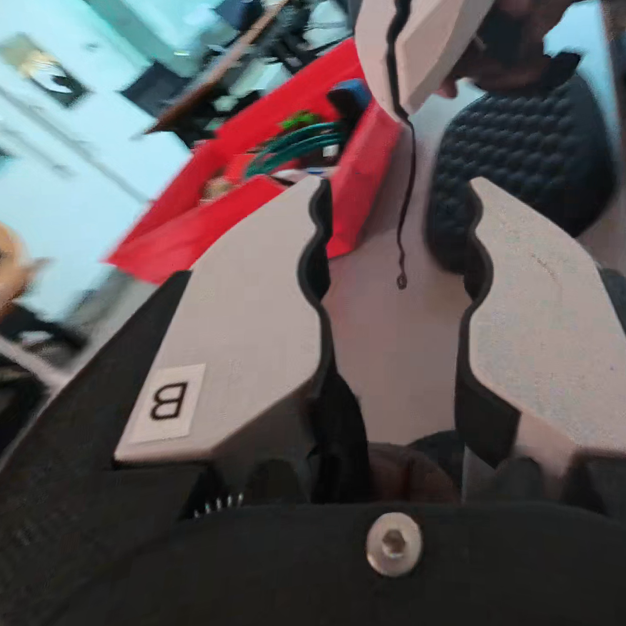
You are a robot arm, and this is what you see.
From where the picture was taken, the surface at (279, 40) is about 3225mm away.
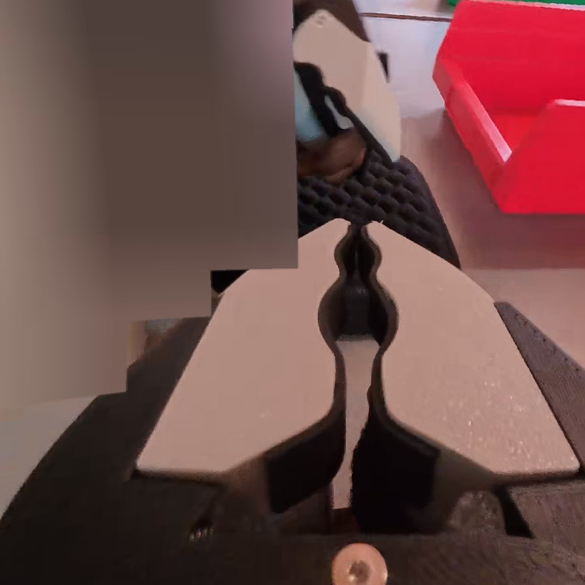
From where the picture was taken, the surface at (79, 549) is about 62mm away.
